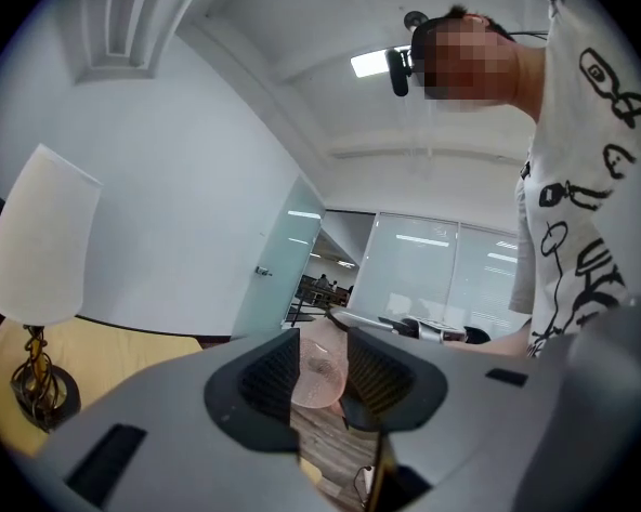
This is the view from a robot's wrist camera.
Can you tell how far the point at (248, 143) is from the camera, in centimetres?
138 cm
Can you tell how far the point at (375, 243) is from the camera, in centimetres?
213 cm
Can you tell how far the point at (239, 328) is from the camera, in centimetres?
175 cm
Can you tell how far the point at (269, 302) is from the camera, in centimetres?
208 cm
Can you tell how far the point at (181, 285) is from the camera, in centimetres?
116 cm
Can you tell how far the point at (411, 145) is from the camera, in centimetres?
195 cm
If you stretched a string from the point at (375, 243) straight to the point at (366, 275), how long would it be, in centimetres?
45 cm
